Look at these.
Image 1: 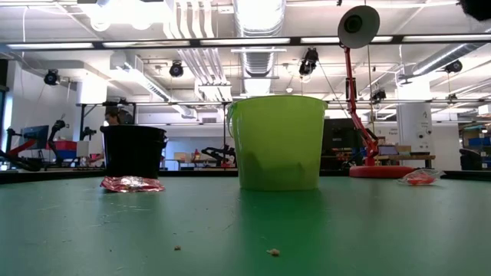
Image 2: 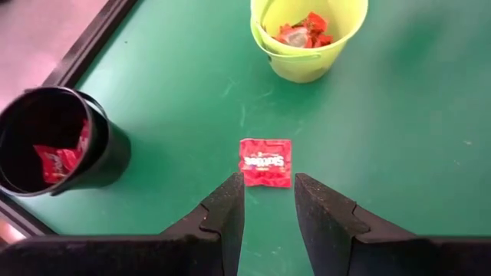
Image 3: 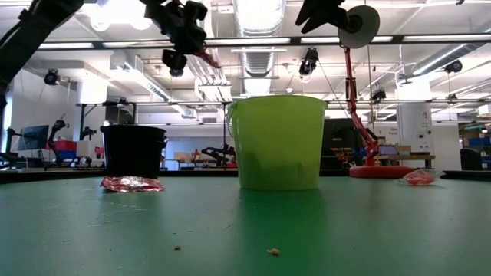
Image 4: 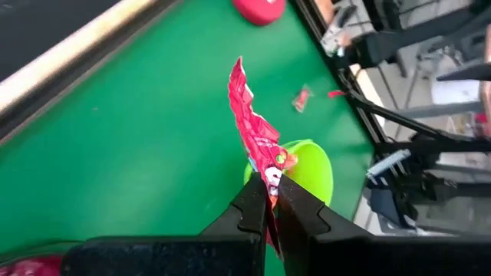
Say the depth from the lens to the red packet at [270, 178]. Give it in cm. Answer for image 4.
9.7 cm.
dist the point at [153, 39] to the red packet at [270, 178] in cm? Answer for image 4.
37.9 cm.
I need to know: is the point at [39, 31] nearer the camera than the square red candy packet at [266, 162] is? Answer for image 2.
Nope.
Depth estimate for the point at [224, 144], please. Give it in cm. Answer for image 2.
40.2 cm.
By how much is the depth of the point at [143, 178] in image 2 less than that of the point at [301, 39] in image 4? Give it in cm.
23.2 cm.
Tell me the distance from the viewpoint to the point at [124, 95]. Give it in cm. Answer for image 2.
44.9 cm.
